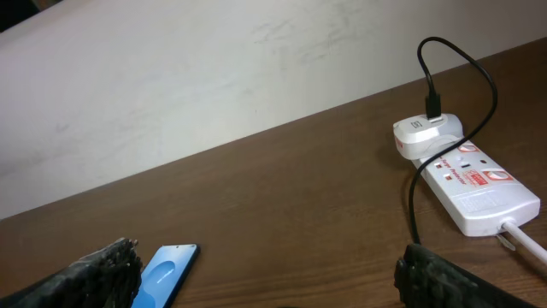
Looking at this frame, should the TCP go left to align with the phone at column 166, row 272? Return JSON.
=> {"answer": true}
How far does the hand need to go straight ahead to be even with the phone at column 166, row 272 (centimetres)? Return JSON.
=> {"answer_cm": 18.4}
